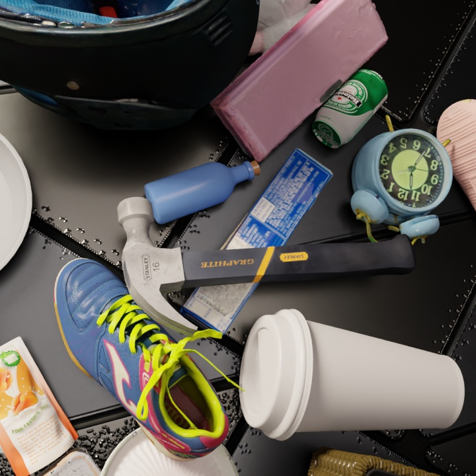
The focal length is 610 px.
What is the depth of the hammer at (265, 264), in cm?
62.7
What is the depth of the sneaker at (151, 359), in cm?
60.7
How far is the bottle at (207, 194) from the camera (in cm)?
68.5
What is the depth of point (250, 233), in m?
0.652
